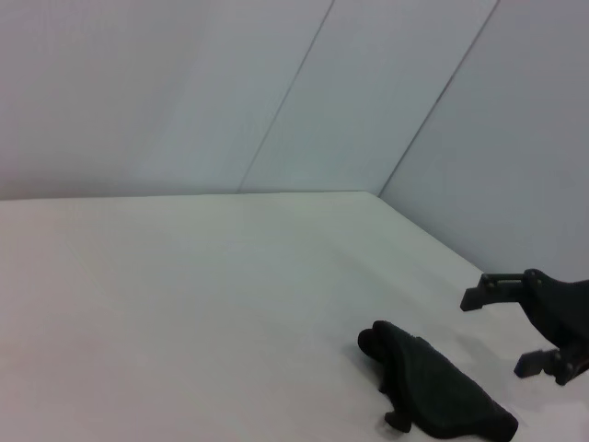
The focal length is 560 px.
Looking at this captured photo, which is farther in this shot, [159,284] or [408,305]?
[408,305]

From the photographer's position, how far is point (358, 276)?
1.996 ft

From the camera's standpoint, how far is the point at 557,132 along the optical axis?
0.795 m

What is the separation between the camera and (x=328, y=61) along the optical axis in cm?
61.3

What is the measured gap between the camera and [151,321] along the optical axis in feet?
1.230

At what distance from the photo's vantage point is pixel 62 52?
0.388m

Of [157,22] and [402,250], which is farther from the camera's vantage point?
[402,250]

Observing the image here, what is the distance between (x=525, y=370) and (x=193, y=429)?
313mm

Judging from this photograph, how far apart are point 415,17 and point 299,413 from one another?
1.689 ft

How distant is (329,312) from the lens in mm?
508

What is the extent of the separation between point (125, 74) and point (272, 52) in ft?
0.526

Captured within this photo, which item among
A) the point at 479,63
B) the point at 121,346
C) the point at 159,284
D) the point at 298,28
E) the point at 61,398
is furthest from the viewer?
the point at 479,63

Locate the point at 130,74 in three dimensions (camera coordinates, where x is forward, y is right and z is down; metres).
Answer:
(0.438, -0.123, -0.116)

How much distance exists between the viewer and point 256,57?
527mm

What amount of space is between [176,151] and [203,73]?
0.261 ft

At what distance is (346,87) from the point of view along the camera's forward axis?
0.673 m

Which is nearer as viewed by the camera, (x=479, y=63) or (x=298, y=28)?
(x=298, y=28)

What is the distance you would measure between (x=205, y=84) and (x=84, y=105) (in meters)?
0.115

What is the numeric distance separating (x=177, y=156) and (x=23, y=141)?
5.98 inches

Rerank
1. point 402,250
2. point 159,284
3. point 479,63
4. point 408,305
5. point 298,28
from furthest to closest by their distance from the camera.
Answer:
point 479,63, point 402,250, point 408,305, point 298,28, point 159,284

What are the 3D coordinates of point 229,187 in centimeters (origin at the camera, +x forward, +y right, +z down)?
(62.7, -6.6, -4.1)

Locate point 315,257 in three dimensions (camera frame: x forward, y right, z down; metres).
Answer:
(0.598, 0.029, 0.036)

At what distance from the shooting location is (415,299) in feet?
2.075
